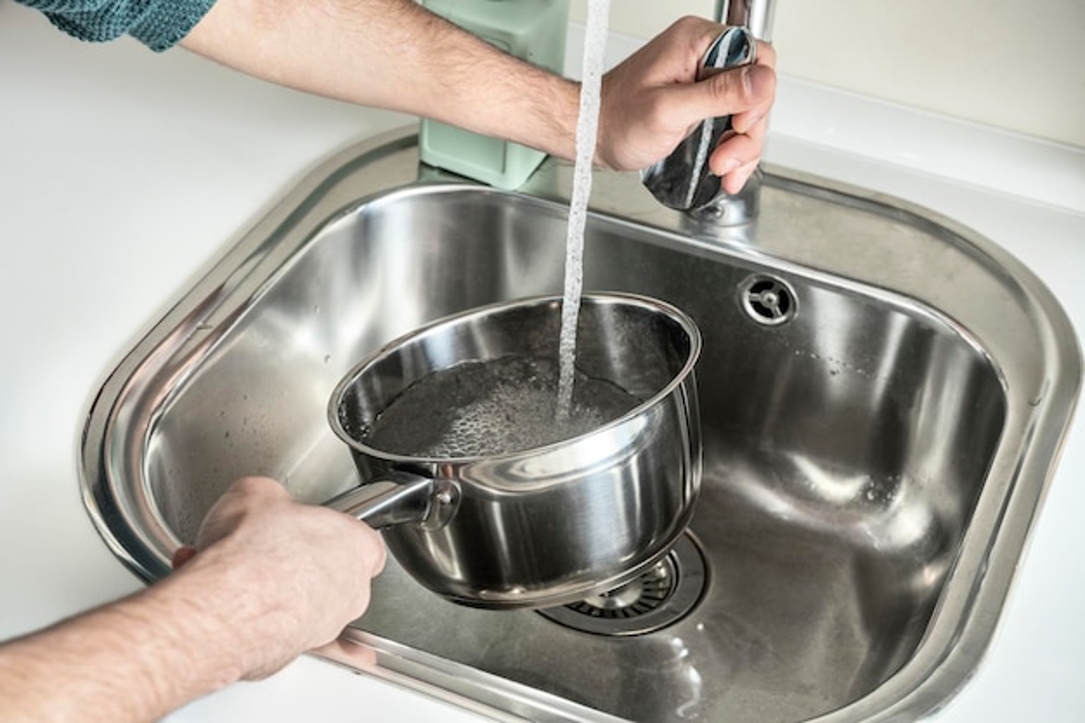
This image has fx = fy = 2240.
Query: How much distance separates the camera from the faucet handle at (695, 149)? Give it in feet. Digits only.
Result: 4.1
Query: What's your best estimate of how long the pot rim at (491, 309) is? Give it in feet. Digits only.
Result: 0.7
Query: distance from the faucet handle at (695, 149) to the stainless steel saucepan at (539, 488)? Give it in feet. Digits only.
Result: 0.8
Query: Tell me how far into the scene the pot rim at (491, 309) sits, measured from the camera. Give it in feet. Digits only.
Result: 4.0
Query: In this picture, how far from the camera is the saucepan handle at (401, 501)? Give it in feet. Digits only.
Result: 3.5
Query: Which is farther away in this picture, the stainless steel saucepan at (539, 488) or the drain strainer at (642, 597)?
Result: drain strainer
Query: the saucepan handle at (401, 501) broader than 0.2 ft
Result: no
Query: how wide the stainless steel saucepan at (539, 488) is? Give it in feet. Digits only.
Result: 0.6
